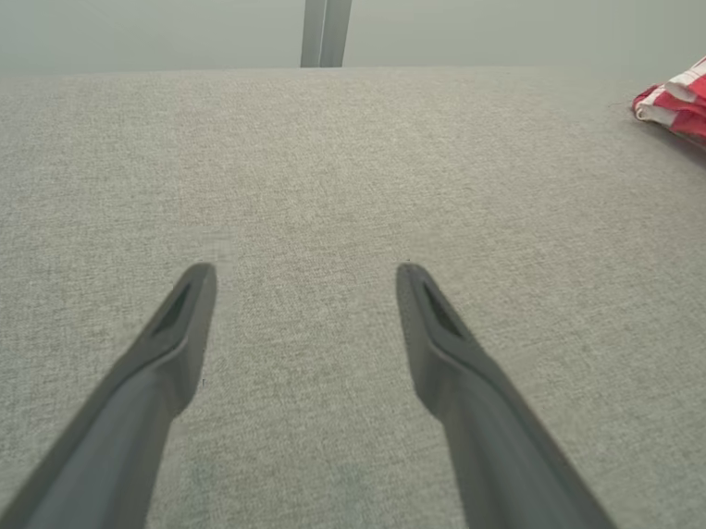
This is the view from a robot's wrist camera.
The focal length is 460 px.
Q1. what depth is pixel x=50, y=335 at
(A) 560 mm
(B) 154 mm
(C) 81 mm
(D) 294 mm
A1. (B) 154 mm

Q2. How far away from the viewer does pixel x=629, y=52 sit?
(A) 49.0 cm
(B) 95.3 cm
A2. (B) 95.3 cm

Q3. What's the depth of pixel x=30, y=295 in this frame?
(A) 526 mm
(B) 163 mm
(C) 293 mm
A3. (B) 163 mm

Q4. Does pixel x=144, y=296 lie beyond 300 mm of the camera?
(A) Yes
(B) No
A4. (B) No

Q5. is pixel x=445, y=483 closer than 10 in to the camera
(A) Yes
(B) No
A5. (A) Yes

